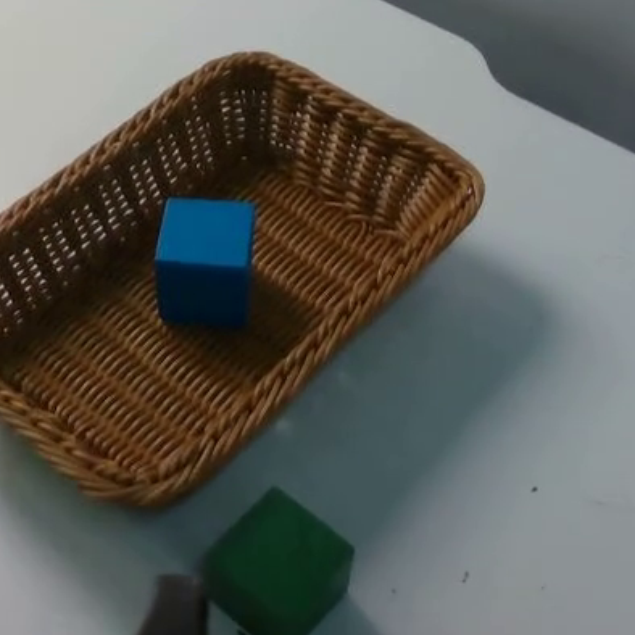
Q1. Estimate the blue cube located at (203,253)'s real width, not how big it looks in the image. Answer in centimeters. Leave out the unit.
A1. 5.2

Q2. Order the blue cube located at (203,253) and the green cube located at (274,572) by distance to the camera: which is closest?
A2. green cube

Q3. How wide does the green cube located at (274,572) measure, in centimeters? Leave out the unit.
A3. 6.1

